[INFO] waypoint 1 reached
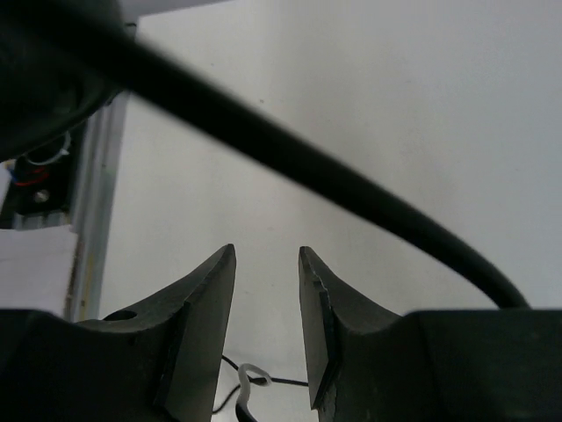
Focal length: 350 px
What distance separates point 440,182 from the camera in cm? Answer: Approx. 40.2 cm
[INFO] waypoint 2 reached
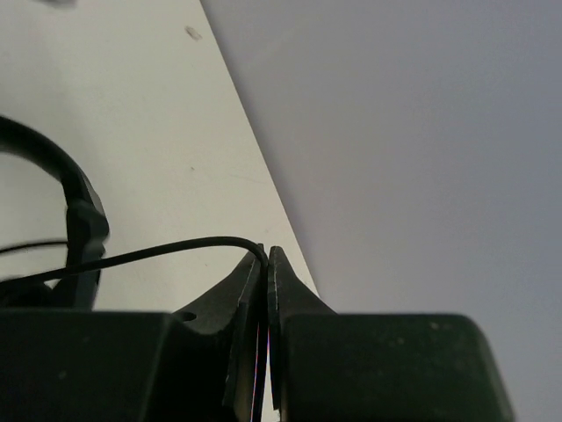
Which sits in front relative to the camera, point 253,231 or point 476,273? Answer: Point 476,273
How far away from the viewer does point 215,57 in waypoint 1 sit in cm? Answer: Approx. 54.2 cm
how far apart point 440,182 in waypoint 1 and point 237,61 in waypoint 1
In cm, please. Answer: Approx. 35.0 cm
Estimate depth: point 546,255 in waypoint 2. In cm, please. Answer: Approx. 44.3 cm
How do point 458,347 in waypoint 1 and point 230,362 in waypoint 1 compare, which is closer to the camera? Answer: Point 458,347 in waypoint 1
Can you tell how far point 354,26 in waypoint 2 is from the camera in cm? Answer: Approx. 50.7 cm
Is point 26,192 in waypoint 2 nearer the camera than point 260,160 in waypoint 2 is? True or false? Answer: True
